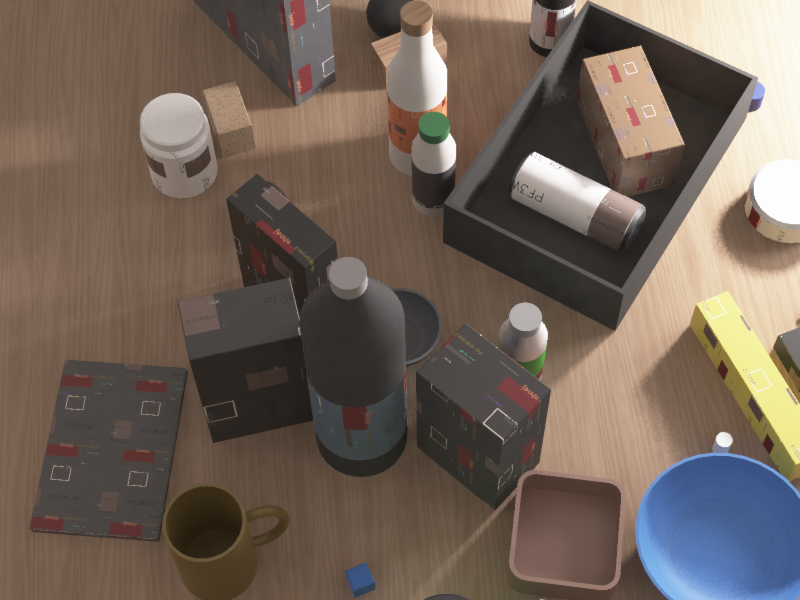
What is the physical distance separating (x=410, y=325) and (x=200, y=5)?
471 millimetres

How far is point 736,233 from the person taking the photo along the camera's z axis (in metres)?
1.616

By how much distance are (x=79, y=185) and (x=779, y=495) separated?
0.780 metres

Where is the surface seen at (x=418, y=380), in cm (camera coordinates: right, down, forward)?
(1.6, 7.1, 137.3)

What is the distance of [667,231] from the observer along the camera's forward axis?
1559 mm

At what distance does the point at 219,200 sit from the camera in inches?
64.75

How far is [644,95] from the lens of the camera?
5.270 ft

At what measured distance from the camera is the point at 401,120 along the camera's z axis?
157.5cm

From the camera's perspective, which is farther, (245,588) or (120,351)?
(120,351)

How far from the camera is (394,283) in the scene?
1593mm

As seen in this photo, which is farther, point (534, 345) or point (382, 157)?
point (382, 157)

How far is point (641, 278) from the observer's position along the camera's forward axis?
1.552m

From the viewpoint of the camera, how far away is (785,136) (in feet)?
5.492

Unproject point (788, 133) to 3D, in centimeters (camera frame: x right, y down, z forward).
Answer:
(41.5, -17.8, 167.6)

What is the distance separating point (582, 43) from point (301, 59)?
0.315 m

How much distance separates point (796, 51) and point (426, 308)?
52.7 centimetres

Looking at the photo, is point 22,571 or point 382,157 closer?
point 22,571
